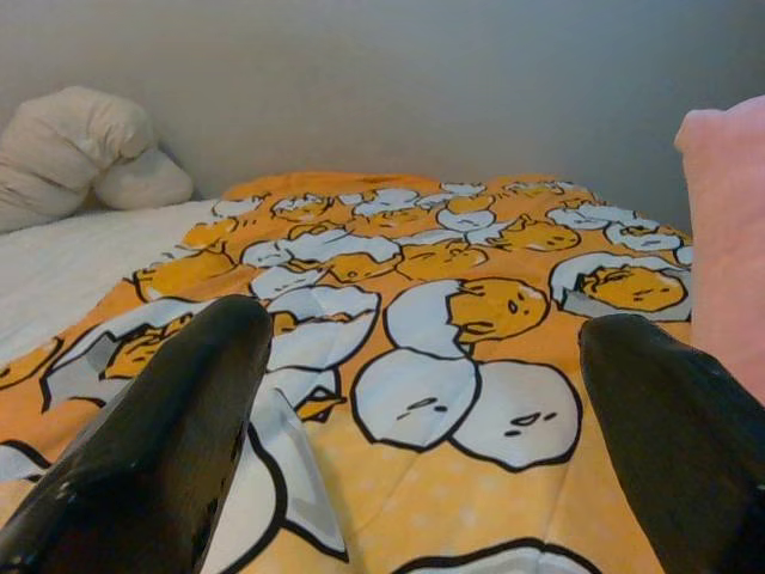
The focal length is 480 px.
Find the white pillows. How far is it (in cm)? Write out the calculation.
Position in the image: (84, 154)
Endpoints: (76, 87), (94, 196)
Apparent span = sqrt((94 - 76)^2 + (196 - 87)^2) = 110 px
Actual span: about 23.5 cm
Distance = focal length * actual span / apparent span = 480 * 23.5 / 110 = 102.5 cm
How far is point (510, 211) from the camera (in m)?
0.879
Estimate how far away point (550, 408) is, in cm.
35.3
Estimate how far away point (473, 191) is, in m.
1.047
